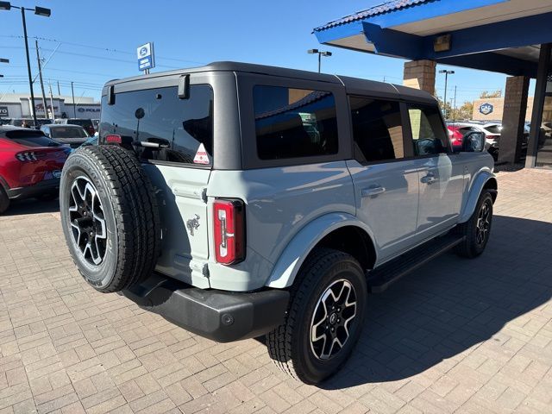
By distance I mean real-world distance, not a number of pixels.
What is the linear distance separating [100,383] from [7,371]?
722 millimetres

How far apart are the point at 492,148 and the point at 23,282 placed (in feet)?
52.0

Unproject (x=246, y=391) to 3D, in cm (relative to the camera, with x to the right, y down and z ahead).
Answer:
(-19, 120, 263)

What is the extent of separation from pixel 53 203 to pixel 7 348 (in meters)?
6.47

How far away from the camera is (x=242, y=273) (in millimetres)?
2227

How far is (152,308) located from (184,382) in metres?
0.57

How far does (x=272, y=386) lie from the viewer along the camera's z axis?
2.67 m

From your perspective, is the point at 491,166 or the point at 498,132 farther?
the point at 498,132

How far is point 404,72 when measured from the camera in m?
11.2

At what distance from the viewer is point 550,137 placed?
1279 centimetres

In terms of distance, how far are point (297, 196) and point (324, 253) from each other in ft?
1.51

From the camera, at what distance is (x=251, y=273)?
225 cm

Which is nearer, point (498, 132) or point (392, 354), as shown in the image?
point (392, 354)

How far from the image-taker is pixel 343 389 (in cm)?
265

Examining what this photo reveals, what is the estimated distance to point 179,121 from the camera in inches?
96.7

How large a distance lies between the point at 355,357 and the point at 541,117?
13.0 m

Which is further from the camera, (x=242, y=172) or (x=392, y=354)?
(x=392, y=354)

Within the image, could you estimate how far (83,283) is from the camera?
4363 mm

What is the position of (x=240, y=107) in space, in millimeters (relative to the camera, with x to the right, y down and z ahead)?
(-197, -548, 2221)

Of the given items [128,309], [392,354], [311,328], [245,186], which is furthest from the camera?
[128,309]

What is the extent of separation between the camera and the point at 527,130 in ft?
63.1

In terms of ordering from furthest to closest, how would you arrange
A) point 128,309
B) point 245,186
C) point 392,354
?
1. point 128,309
2. point 392,354
3. point 245,186

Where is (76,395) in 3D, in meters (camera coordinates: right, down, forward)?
(-1.28, 1.21, 2.58)
